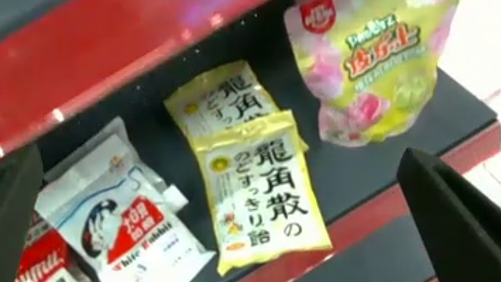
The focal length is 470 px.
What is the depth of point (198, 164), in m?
0.621
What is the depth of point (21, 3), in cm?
18.3
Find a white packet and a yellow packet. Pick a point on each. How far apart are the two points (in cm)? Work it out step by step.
White packet: at (102, 205), depth ≈ 58.0 cm
Yellow packet: at (263, 202), depth ≈ 55.1 cm
Difference across the image ≈ 19.5 cm
Depth difference = 58.0 − 55.1 = 2.9 cm
Total distance = √(difference across the image² + depth difference²) = √(19.5² + 2.9²) = 19.7 cm
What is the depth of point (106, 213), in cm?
57.4
